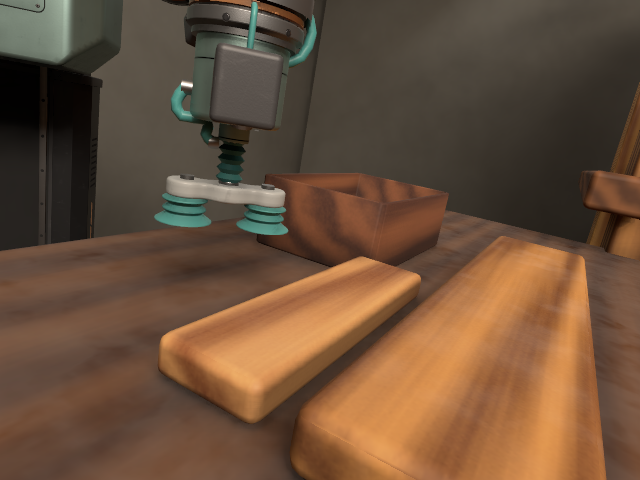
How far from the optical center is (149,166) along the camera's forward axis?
2.147 metres

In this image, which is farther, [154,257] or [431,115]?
[431,115]

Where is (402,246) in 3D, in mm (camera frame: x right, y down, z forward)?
(83, 7, 442)

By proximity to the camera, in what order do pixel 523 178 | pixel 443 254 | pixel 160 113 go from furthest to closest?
pixel 523 178, pixel 160 113, pixel 443 254

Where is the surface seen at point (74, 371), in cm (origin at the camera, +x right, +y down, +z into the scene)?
(-11.0, 5.9, 19.7)

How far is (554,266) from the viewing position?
17.05 inches

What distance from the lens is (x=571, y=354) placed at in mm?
233

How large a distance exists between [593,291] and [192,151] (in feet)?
7.157

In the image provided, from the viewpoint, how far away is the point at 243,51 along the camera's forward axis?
20.4 cm

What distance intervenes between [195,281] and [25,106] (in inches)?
25.35

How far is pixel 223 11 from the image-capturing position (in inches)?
8.42

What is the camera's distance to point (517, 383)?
0.193 meters

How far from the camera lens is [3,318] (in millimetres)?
229

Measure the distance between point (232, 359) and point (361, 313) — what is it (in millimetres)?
96

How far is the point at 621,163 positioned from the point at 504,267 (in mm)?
1206

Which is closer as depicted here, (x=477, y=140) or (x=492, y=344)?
(x=492, y=344)

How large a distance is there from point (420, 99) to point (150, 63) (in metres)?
1.540

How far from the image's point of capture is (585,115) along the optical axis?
2.275m

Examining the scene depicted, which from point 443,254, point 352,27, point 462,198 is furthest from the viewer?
point 352,27

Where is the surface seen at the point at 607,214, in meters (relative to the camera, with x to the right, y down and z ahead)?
(0.881, -0.078, 1.351)

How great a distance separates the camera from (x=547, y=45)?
2317 mm

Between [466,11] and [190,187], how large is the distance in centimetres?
272.2

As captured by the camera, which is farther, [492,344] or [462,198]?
[462,198]
